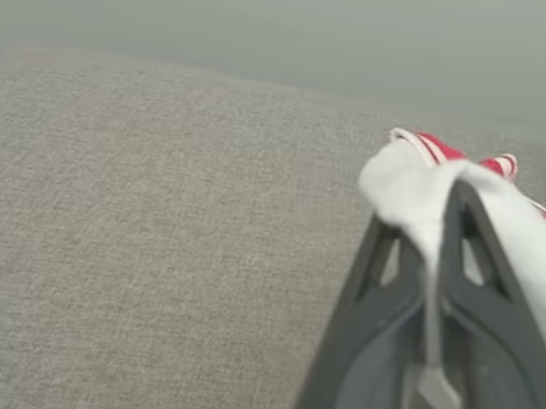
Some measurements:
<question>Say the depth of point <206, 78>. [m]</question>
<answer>About 0.463 m</answer>
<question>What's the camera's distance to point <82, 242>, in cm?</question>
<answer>About 29.9 cm</answer>
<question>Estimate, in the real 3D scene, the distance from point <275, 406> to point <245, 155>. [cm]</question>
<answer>About 15.8 cm</answer>
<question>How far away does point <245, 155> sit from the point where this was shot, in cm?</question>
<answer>About 36.2 cm</answer>
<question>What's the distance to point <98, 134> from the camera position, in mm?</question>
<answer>About 367 mm</answer>
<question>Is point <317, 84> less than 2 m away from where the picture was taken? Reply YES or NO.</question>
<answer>YES</answer>
